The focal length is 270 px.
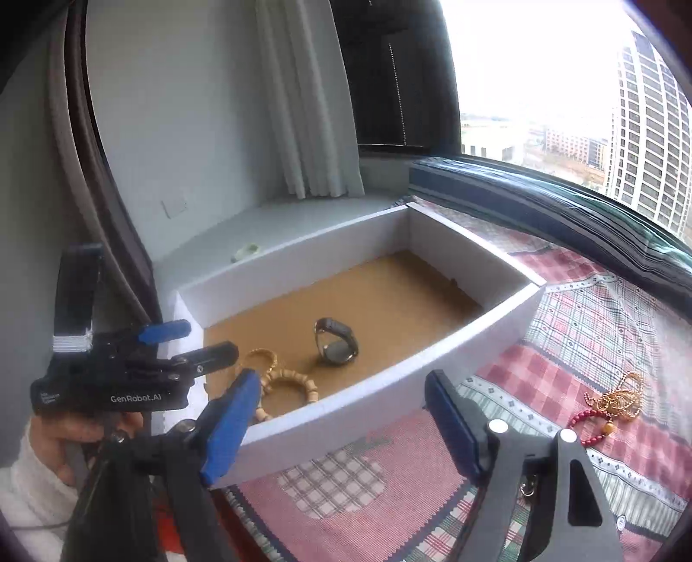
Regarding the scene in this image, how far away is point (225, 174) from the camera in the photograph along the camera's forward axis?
85.6 centimetres

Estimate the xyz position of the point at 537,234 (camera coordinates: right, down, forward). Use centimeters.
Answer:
(46.4, -15.0, 49.4)

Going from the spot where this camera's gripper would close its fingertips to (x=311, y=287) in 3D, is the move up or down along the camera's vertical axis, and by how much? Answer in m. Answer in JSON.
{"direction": "up", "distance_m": 0.056}

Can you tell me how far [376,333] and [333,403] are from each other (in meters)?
0.185

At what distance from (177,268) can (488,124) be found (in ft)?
3.412

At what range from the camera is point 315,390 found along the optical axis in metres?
0.315

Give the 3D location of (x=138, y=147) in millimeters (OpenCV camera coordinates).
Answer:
(-701, -518, 597)

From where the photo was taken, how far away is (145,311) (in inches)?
27.69

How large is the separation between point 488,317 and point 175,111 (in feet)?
3.476

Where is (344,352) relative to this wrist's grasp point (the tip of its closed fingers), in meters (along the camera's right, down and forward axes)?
(0.001, 0.036, 0.223)

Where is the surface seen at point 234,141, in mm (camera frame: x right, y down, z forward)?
(-403, -584, 807)

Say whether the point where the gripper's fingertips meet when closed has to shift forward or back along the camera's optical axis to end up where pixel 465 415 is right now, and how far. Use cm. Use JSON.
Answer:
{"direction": "back", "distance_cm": 5.0}

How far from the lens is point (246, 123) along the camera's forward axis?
0.796 m

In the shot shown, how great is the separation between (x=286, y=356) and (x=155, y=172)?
83.7 centimetres

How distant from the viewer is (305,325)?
415mm

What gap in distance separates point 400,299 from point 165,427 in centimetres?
37.4

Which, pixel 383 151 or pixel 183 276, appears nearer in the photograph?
pixel 183 276

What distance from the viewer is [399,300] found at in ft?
1.392

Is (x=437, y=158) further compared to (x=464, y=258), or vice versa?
(x=437, y=158)

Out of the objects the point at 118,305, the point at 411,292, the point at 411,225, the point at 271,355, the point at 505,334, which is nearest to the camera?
the point at 505,334

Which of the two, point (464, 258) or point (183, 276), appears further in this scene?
point (183, 276)

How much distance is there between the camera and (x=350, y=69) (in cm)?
71.7

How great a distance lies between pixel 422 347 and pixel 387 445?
0.145m

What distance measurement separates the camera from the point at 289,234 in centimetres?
70.6

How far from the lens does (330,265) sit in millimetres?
489

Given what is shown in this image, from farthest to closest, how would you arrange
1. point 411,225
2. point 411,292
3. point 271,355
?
point 411,225 > point 411,292 > point 271,355

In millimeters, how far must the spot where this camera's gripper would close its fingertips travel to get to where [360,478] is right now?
184
